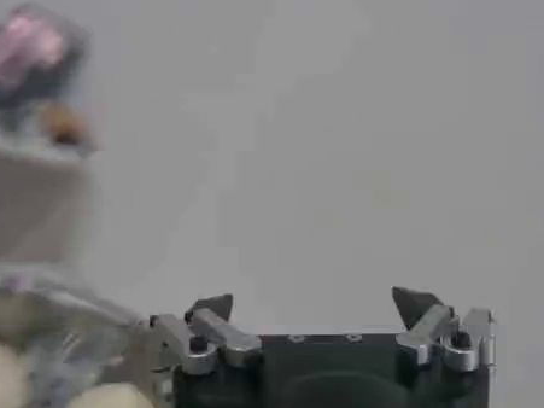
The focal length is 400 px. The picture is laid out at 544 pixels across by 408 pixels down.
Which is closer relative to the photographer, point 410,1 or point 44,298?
point 44,298

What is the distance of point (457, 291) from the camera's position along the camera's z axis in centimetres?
44.7

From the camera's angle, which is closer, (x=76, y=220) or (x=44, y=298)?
(x=44, y=298)

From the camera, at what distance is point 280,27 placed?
69.3 cm

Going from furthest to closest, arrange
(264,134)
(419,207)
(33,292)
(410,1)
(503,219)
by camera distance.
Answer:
(264,134), (410,1), (419,207), (503,219), (33,292)

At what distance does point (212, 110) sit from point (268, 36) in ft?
0.543

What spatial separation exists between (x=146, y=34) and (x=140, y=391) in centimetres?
79.5

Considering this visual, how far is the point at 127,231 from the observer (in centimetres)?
78.2

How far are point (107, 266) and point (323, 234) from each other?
1.515 feet

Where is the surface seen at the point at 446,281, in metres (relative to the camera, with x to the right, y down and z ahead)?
(0.208, 0.093, 0.455)

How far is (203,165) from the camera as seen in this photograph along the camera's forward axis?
71.7cm

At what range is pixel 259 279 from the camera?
602 mm

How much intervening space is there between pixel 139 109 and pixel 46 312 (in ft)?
1.892

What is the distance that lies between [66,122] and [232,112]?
1.266 feet

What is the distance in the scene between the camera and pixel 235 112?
70.6 centimetres

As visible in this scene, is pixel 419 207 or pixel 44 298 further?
pixel 419 207

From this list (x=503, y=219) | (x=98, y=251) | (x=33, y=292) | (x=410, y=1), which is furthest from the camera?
(x=98, y=251)

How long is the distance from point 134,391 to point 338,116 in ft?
1.459

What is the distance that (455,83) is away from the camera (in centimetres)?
49.6

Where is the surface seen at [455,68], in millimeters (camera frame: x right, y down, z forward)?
(241, -178, 500)

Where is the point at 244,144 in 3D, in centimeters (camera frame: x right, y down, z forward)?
(-4.6, -10.2, 67.9)

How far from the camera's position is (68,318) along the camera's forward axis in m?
0.364

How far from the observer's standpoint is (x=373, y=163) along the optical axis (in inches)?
21.35
